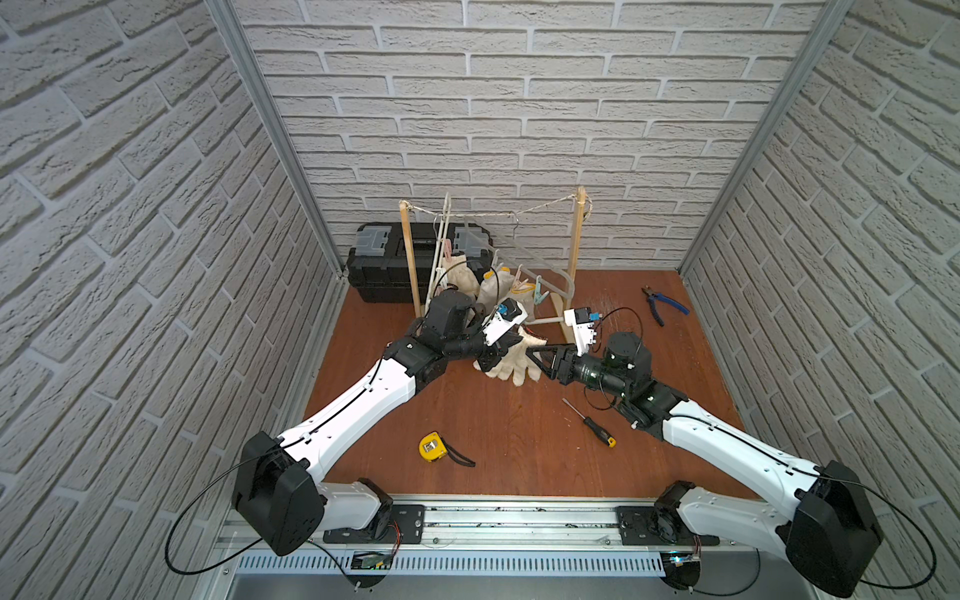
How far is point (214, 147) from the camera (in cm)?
70.5
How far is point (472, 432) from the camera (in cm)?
88.4
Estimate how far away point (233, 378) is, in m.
0.767
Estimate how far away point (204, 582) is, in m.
0.700
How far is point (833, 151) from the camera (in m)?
0.716
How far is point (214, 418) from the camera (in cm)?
71.5
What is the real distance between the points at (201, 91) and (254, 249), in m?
0.312
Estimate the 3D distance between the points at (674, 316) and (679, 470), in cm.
46.5
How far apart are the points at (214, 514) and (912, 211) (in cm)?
135.7
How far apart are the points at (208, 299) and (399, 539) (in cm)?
60.4
